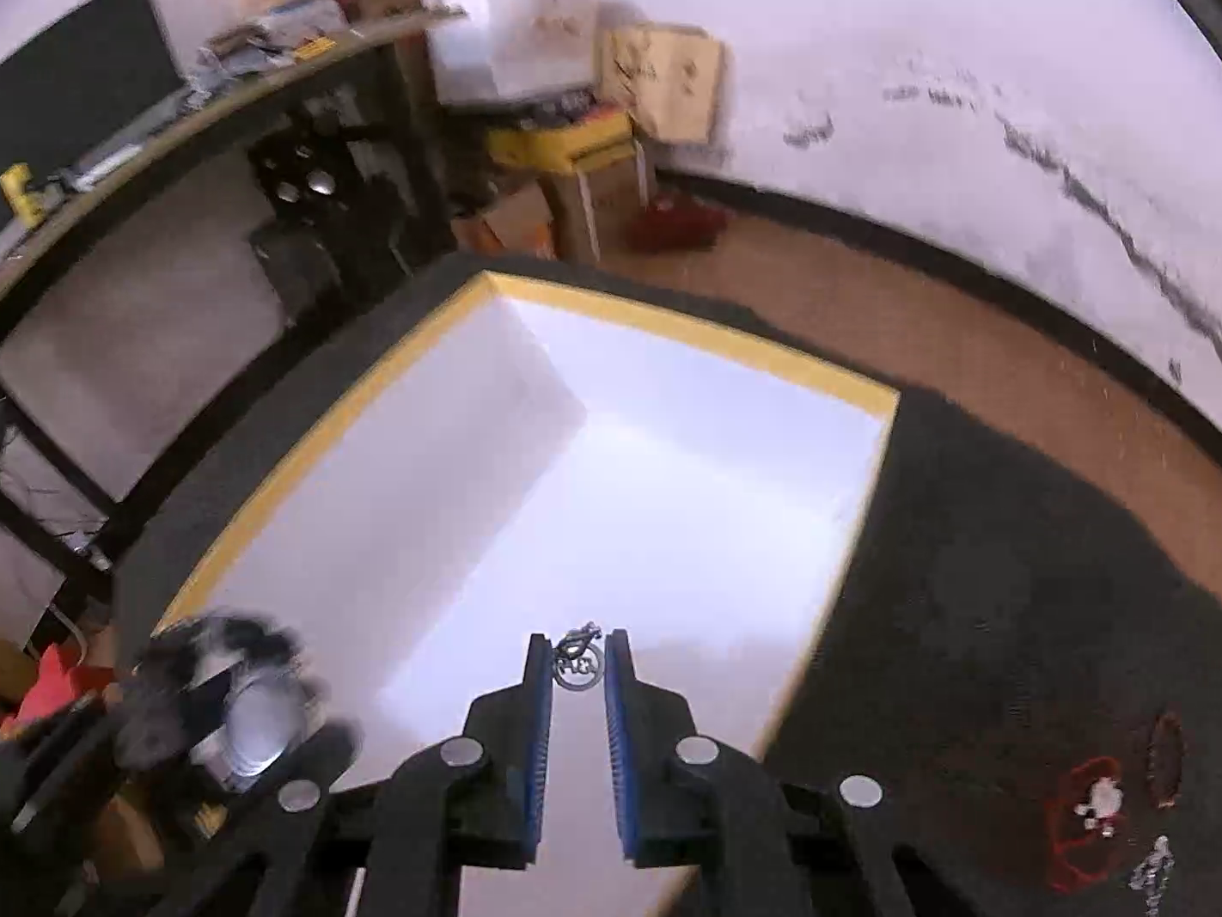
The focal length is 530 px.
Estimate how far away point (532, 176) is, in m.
1.047
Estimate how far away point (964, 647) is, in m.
0.235
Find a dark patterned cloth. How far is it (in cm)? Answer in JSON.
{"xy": [1007, 561], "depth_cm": 25.4}
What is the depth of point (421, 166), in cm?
73.6
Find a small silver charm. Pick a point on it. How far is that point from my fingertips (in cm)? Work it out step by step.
Where the fingertips would meet: at (584, 665), depth ~ 12.9 cm
Small silver charm: at (579, 657), depth ~ 13.5 cm
Ahead = object depth - fingertip depth = 13.5 - 12.9 = 0.6 cm
Right of the fingertips ~ -0.1 cm
Down from the fingertips ~ -0.1 cm
Total distance = sqrt(ahead**2 + right**2 + down**2) = sqrt(0.6**2 + (-0.1)**2 + (-0.1)**2) = 0.6 cm
